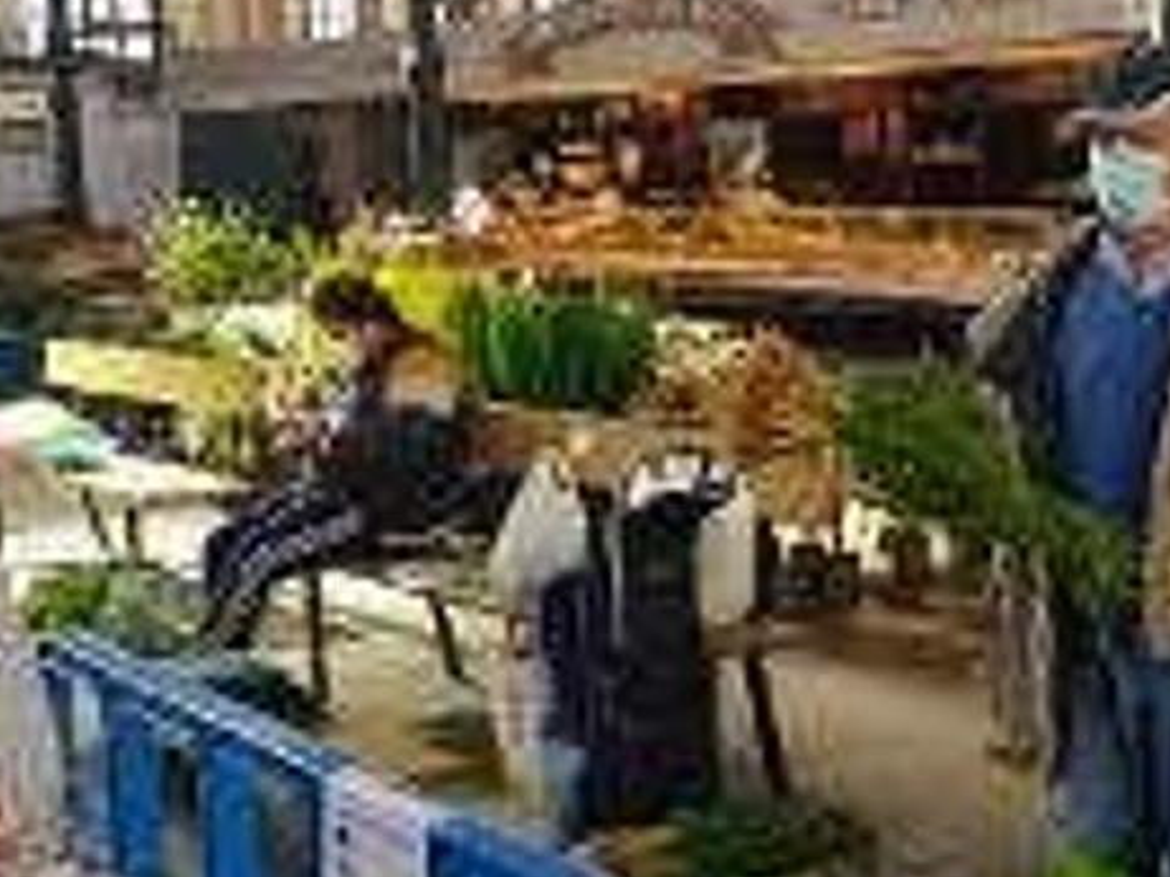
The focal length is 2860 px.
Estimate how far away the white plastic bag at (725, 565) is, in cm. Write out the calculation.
Edge pixels: (734, 491), (733, 624)
Real span ≈ 33.0 cm
Span in the image = √((734 - 733)² + (624 - 491)²) = 133 px
Distance = focal length · real span / span in the image = 2860 · 33.0 / 133 = 709.6 cm
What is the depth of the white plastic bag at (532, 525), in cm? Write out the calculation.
Edge pixels: (561, 463), (502, 612)
Real span ≈ 38.5 cm
Span in the image = √((561 - 502)² + (612 - 463)²) = 160 px
Distance = focal length · real span / span in the image = 2860 · 38.5 / 160 = 688.2 cm
